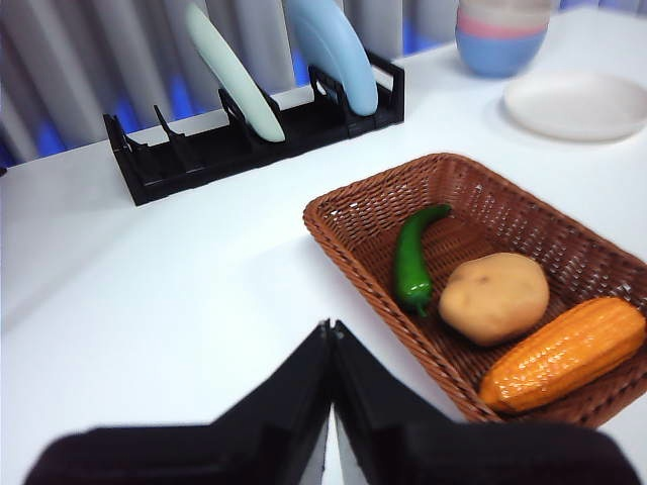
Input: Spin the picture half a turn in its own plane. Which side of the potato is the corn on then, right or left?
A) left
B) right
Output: A)
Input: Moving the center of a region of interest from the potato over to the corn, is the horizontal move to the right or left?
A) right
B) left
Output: A)
